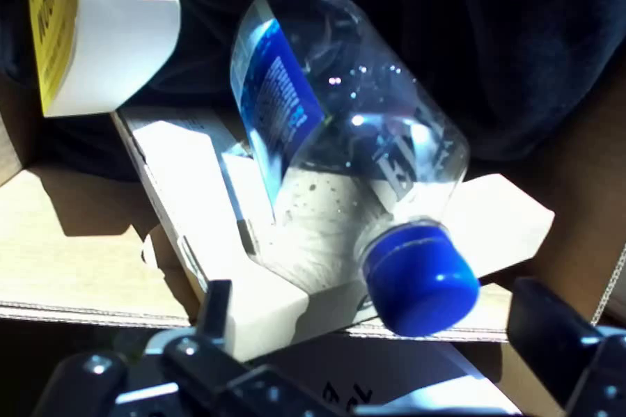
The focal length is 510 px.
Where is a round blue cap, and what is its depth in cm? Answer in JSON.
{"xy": [423, 286], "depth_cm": 13.8}
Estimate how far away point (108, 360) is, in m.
0.109
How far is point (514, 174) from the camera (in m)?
0.265
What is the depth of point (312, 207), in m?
0.177
